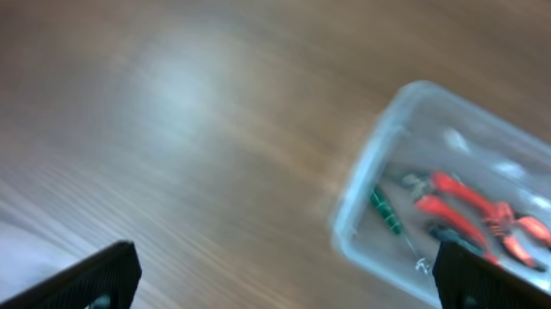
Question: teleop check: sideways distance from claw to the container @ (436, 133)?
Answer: right by 0.186 m

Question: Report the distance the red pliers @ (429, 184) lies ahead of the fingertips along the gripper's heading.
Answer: 0.259 m

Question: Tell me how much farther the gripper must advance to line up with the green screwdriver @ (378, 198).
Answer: 0.246 m

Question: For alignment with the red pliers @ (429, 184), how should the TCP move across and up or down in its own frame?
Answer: right by 0.174 m, down by 0.144 m

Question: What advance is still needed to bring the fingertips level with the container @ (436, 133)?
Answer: 0.294 m

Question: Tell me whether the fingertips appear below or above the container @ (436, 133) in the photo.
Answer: below

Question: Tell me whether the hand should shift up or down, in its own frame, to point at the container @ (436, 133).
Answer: down

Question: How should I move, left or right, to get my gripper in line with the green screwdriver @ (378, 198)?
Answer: right

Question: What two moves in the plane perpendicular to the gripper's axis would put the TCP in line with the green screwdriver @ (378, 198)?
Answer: right by 0.108 m, down by 0.155 m

